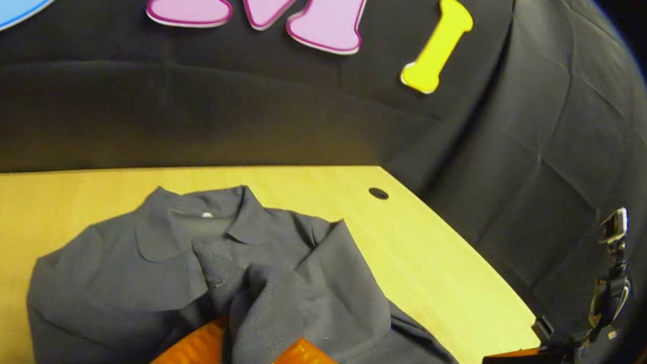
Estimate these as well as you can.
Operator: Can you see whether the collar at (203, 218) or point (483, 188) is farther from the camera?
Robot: point (483, 188)
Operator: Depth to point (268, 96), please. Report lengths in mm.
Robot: around 467 mm
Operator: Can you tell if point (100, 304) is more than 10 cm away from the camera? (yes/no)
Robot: yes
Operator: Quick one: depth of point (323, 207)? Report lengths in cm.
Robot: around 55.7 cm
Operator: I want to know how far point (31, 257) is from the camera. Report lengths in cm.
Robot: around 20.8 cm
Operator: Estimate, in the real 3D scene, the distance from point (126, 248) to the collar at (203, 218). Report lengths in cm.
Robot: around 13.8 cm
